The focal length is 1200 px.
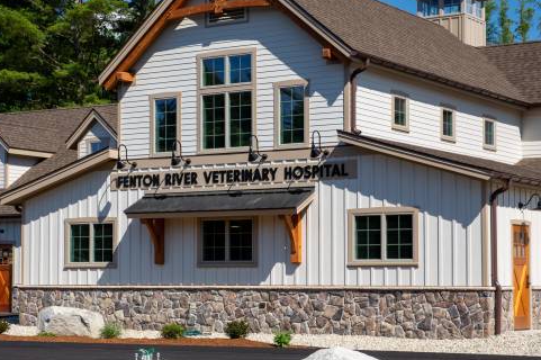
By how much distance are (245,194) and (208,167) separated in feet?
4.79

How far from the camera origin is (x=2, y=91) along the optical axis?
197 ft

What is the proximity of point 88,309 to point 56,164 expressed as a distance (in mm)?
8998

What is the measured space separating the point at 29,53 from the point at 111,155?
2802cm

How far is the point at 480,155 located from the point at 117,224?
34.8 feet

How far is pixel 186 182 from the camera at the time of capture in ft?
105

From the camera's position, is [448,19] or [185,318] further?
[448,19]

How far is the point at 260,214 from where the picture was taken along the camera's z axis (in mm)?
29642

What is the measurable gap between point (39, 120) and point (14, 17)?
14.3 meters

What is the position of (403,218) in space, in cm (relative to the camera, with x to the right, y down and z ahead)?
(313, 92, 2858)

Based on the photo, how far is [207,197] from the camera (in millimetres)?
31239

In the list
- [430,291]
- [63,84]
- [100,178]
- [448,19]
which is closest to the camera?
[430,291]

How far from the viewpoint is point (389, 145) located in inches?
1109

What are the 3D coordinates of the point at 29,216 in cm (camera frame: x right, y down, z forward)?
(-696, 106, 3467)

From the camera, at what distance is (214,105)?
31.8m

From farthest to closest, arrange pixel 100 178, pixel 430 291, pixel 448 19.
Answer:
pixel 448 19
pixel 100 178
pixel 430 291

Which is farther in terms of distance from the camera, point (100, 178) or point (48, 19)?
point (48, 19)

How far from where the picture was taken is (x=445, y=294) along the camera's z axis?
2777 centimetres

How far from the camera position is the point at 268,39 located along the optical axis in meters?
30.9

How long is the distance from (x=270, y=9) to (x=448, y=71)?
6126 millimetres

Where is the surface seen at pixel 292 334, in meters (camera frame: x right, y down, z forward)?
(0.54, 3.75, 29.29)

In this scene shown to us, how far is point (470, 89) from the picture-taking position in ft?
111
